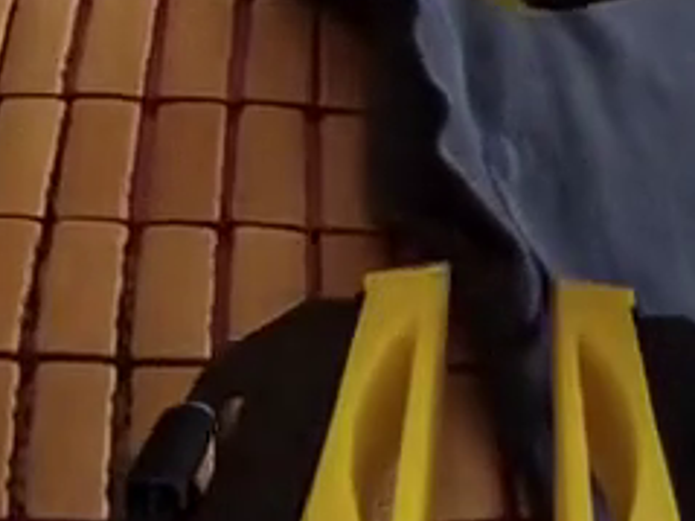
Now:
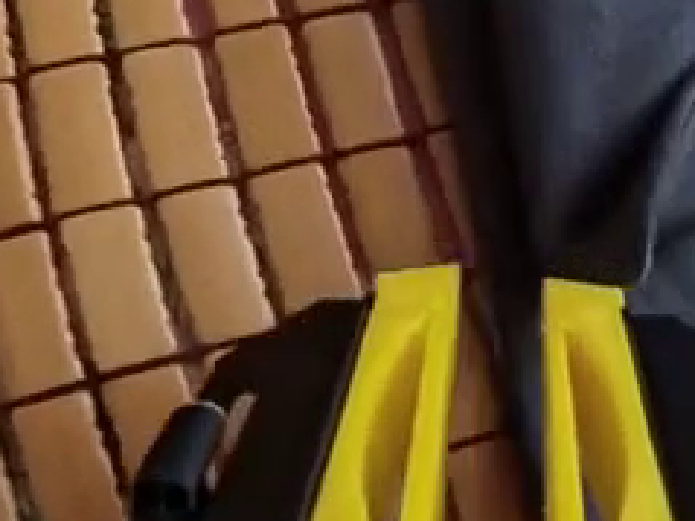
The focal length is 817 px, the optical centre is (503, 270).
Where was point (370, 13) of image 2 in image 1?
out of view
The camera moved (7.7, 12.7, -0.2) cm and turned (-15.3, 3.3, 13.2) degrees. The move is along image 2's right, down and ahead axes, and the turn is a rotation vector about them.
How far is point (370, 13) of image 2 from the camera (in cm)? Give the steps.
Same point in image 1: out of view, so can't triangulate
Depth ≈ 24.0 cm
